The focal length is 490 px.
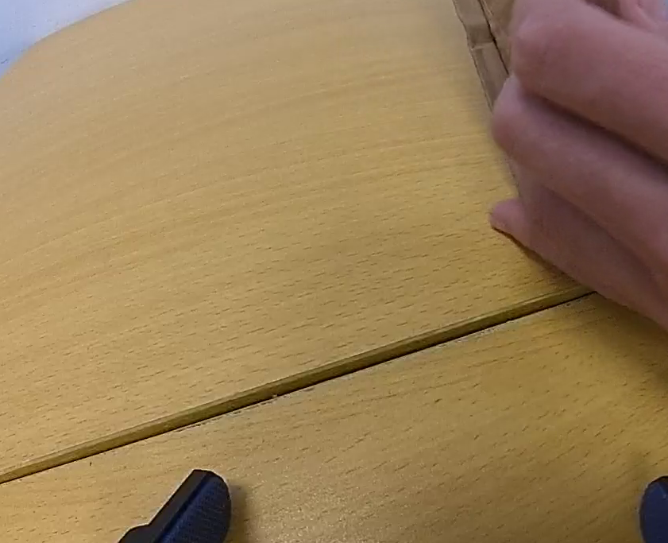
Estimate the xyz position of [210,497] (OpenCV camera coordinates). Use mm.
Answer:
(-30, 50, 100)

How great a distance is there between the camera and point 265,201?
0.649ft

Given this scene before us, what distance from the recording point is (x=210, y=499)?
0.100 m

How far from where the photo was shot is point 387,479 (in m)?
0.113

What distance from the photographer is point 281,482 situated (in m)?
0.117

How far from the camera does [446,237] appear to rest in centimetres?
16.7

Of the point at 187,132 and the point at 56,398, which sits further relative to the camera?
the point at 187,132

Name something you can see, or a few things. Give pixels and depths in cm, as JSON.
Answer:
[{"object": "counter", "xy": [176, 164], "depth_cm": 23.3}]

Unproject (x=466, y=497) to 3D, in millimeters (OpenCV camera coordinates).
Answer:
(31, 55, 106)

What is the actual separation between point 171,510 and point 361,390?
0.205 feet

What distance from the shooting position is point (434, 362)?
0.134 metres

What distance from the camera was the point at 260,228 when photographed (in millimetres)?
186

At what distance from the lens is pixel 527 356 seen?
0.425 ft

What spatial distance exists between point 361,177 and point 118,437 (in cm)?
13.4

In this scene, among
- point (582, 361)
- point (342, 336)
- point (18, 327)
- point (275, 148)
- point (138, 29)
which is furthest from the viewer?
point (138, 29)

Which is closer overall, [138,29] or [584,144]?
[584,144]

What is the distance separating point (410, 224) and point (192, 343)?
0.283 feet
